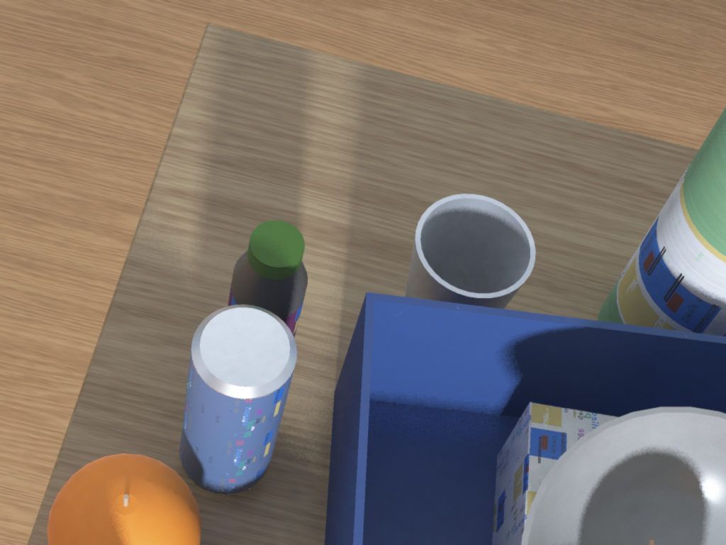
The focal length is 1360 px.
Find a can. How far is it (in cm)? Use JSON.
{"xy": [235, 397], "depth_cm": 66.7}
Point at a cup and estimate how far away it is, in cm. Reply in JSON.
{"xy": [470, 252], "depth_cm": 82.5}
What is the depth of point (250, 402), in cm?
67.2
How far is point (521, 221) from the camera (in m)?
0.783
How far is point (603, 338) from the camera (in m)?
0.743
